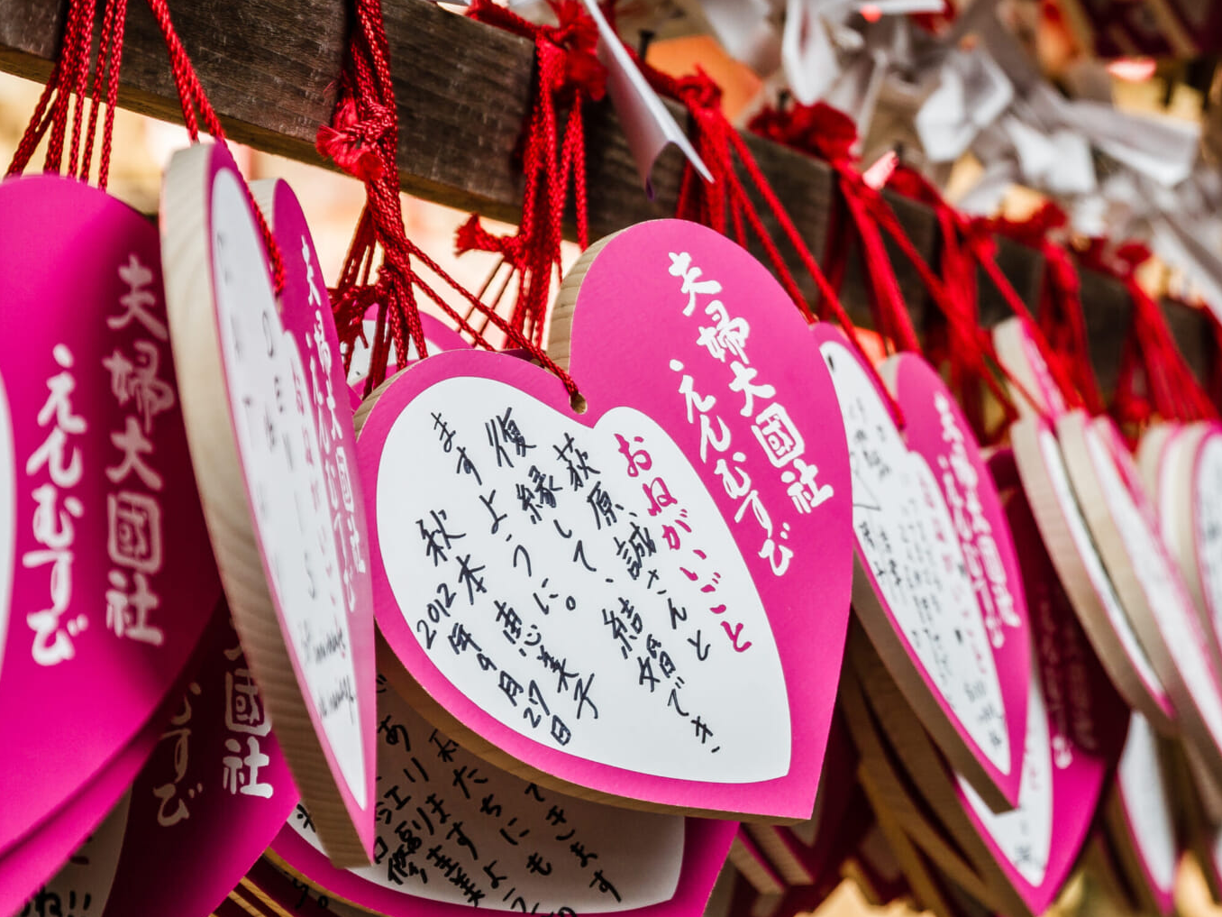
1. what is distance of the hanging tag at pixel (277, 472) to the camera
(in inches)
About 11.3 inches.
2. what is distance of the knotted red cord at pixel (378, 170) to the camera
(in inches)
About 14.6 inches.
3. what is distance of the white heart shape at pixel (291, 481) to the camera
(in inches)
About 11.5 inches.
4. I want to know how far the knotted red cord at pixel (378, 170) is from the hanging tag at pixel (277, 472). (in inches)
About 3.9 inches.
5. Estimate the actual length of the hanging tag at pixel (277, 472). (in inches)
About 3.8 inches.
